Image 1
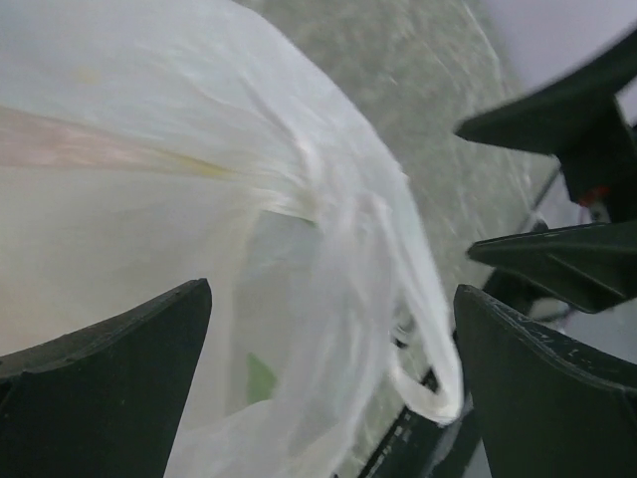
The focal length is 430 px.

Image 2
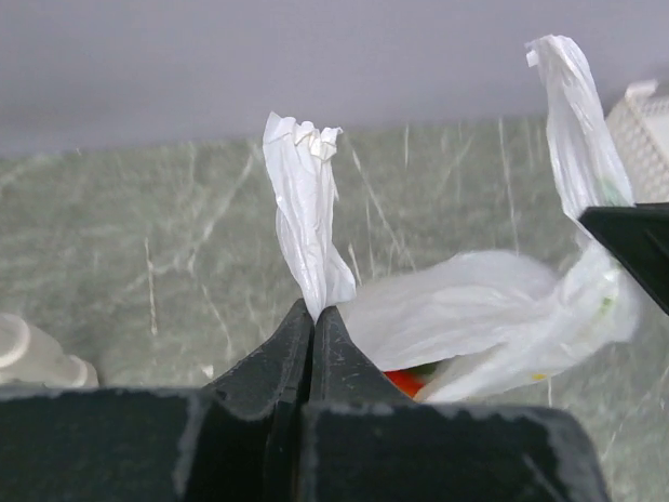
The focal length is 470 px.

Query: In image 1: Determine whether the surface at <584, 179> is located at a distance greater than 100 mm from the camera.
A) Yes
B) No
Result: A
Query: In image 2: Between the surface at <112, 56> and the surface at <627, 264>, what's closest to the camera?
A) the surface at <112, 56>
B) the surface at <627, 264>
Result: B
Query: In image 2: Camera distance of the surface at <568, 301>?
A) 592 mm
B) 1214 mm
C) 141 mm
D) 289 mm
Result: D
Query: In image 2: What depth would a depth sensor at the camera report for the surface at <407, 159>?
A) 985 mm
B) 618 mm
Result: B
